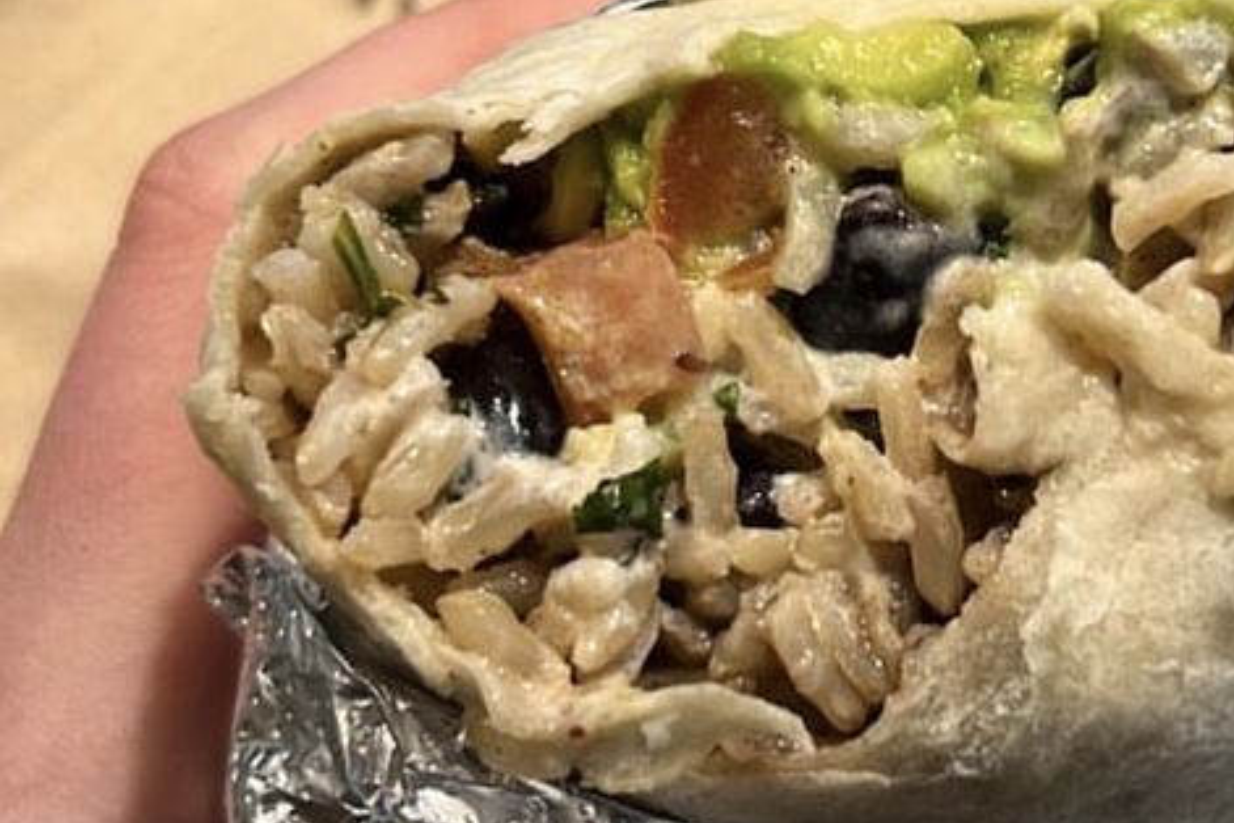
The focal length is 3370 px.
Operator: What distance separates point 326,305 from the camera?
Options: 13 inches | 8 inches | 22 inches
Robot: 8 inches
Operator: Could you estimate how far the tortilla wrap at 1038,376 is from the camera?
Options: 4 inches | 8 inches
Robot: 8 inches
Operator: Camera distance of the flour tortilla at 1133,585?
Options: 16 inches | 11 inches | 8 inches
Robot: 8 inches
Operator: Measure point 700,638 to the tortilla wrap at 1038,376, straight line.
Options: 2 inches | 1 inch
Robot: 1 inch
